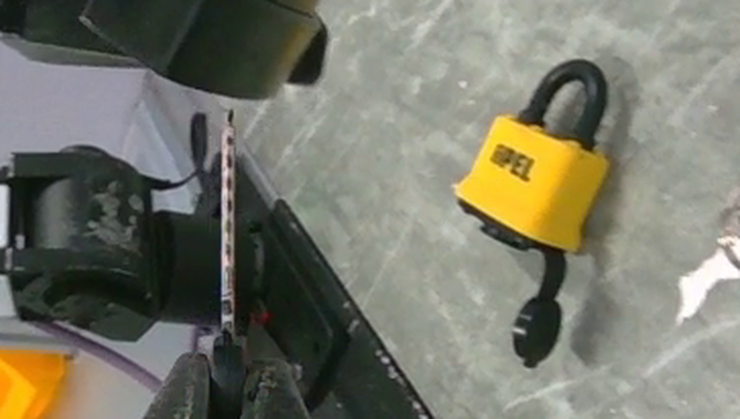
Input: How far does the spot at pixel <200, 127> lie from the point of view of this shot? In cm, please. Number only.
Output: 54.2
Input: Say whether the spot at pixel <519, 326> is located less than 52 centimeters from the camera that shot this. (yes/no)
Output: Yes.
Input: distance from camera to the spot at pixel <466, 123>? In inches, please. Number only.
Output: 15.2
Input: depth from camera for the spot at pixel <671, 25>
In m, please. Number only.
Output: 0.306
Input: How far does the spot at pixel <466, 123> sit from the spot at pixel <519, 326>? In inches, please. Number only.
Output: 4.5
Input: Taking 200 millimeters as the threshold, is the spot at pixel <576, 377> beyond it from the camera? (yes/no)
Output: Yes.
